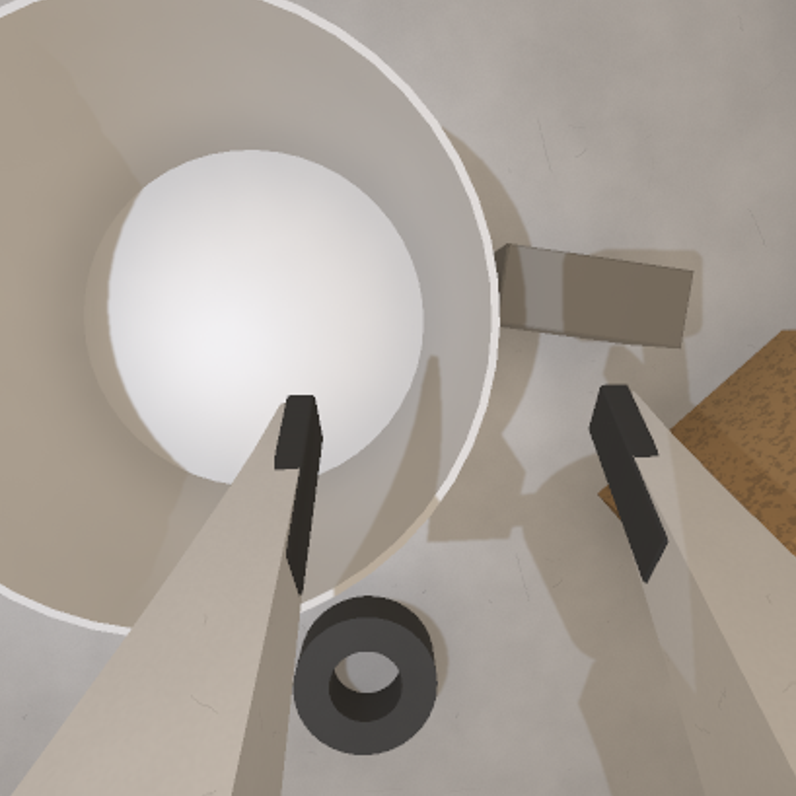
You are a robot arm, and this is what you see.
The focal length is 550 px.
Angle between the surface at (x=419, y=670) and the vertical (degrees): 90
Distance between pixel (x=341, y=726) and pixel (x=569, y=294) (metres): 0.207
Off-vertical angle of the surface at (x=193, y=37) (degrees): 4
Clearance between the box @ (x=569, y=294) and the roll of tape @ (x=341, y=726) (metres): 0.134
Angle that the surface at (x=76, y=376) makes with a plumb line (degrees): 12
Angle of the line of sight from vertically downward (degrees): 8
